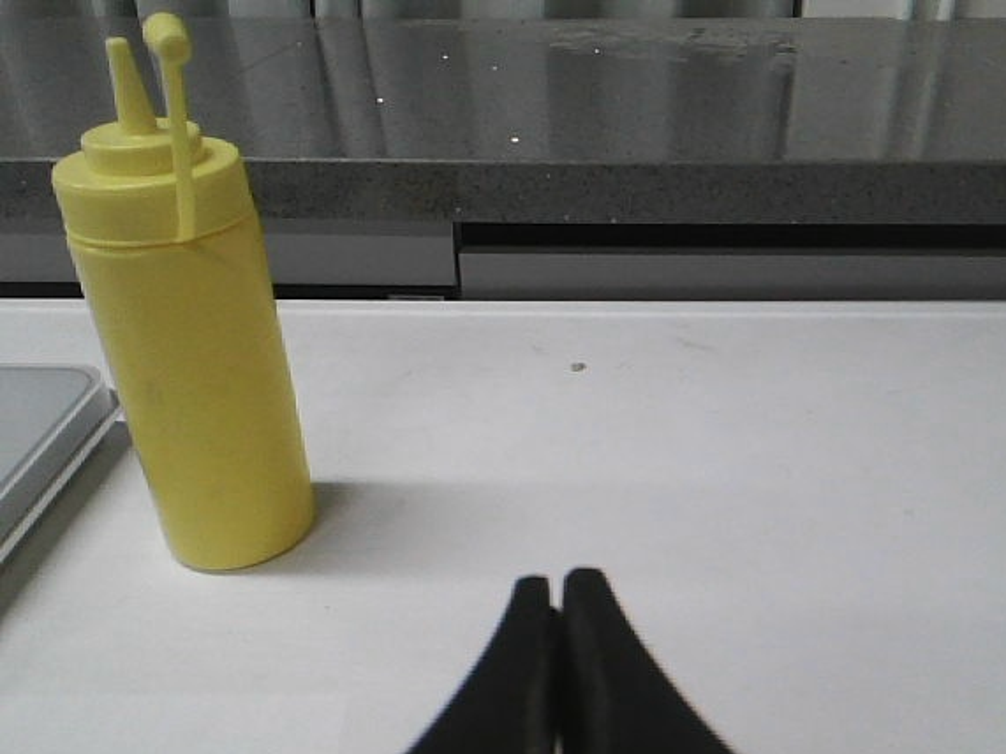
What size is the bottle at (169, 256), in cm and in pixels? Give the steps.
Physical size ≈ 19.9 cm
Edges: (110, 39), (254, 562)
Size in the image = sqrt((254 - 110)^2 + (562 - 39)^2) = 542 px
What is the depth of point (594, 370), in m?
0.505
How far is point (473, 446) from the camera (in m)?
0.440
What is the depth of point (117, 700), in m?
0.305
